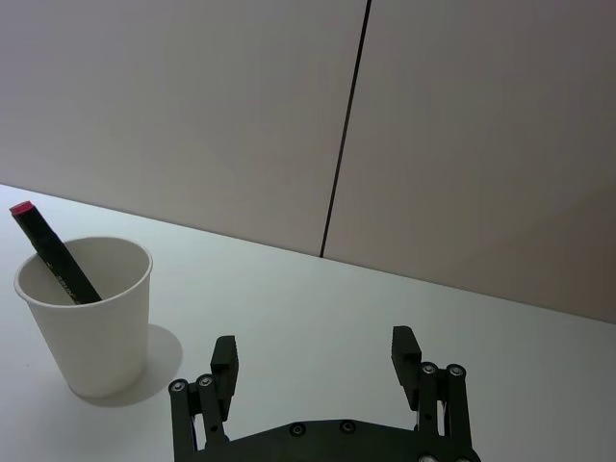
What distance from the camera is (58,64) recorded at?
0.526 m

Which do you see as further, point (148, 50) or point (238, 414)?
point (148, 50)

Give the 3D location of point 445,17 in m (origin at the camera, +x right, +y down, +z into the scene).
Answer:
(0.155, -0.244, 0.428)

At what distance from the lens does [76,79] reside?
53.3cm

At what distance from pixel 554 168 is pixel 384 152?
22.0 centimetres

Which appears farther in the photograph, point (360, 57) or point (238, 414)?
point (360, 57)

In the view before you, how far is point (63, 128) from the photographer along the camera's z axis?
0.575 m

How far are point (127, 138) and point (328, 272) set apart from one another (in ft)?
1.199

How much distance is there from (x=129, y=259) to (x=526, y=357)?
1.679 feet

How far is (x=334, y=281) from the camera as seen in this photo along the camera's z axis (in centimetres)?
56.1

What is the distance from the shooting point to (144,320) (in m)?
0.354

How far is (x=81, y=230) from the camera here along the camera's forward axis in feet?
1.873

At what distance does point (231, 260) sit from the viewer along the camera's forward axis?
0.564 meters

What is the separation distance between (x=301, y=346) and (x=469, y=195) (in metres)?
0.305

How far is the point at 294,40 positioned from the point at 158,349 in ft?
1.307

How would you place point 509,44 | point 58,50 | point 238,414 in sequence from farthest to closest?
point 58,50 → point 509,44 → point 238,414

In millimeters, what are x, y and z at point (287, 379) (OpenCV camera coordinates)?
(-25, 164, 415)

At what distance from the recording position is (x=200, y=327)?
1.485ft

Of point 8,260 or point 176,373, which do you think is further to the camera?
point 8,260

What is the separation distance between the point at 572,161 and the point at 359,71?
29.5 cm

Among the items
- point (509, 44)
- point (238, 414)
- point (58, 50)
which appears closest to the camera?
point (238, 414)

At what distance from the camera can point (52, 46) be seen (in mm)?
515

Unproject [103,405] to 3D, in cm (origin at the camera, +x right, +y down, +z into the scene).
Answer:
(-19.3, 16.4, 35.0)
